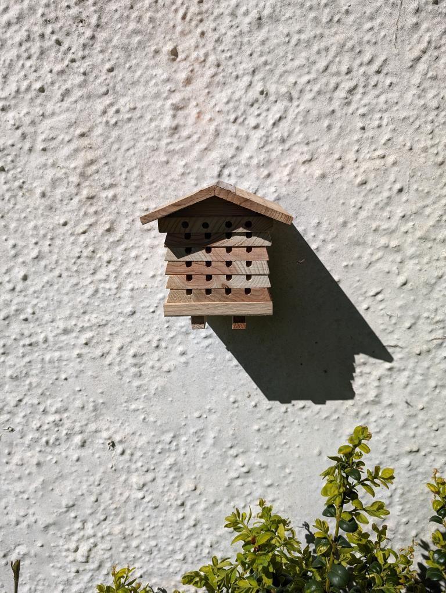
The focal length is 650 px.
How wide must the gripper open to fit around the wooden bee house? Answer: 7.3 in
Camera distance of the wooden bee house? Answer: 32.7 in
